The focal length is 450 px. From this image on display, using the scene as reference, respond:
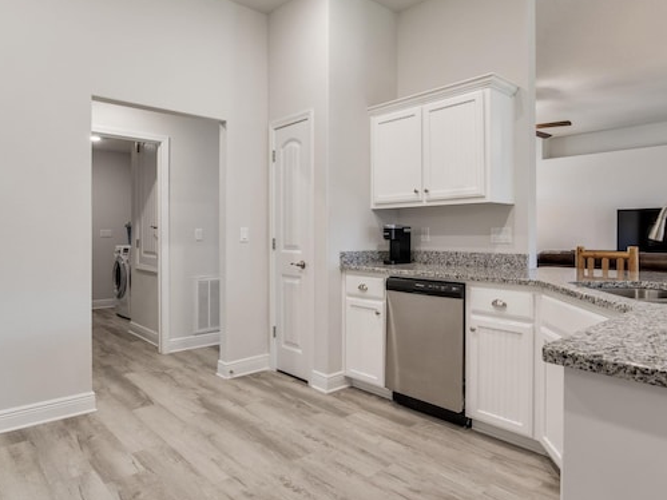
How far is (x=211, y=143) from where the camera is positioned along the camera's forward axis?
15.4ft

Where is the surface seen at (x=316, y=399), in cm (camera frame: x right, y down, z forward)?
(-11, 104, 315)

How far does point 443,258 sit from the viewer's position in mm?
3402

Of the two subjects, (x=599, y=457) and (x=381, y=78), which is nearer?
(x=599, y=457)

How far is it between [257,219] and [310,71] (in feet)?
4.16

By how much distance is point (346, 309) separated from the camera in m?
3.37

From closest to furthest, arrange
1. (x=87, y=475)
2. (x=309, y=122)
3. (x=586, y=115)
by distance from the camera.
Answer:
1. (x=87, y=475)
2. (x=309, y=122)
3. (x=586, y=115)

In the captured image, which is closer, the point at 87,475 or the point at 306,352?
the point at 87,475

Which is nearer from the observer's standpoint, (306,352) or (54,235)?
(54,235)

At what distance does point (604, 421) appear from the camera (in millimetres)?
793

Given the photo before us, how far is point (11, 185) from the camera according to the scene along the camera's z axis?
274cm

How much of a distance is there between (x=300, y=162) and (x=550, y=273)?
2.00 meters

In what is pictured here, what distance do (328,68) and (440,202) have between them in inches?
50.6

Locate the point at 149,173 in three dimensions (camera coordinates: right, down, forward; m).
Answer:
(-1.95, -0.82, 4.93)

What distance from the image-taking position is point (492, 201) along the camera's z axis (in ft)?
9.09

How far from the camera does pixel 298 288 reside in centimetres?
358

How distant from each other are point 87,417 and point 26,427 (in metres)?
0.31

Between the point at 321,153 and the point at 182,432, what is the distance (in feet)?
6.73

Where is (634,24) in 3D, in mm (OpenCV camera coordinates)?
(2747, -2057, 3862)

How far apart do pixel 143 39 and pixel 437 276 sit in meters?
2.59

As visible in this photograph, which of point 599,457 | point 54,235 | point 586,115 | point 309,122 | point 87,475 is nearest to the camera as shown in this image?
point 599,457

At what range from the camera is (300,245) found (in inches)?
140

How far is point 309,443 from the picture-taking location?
248cm
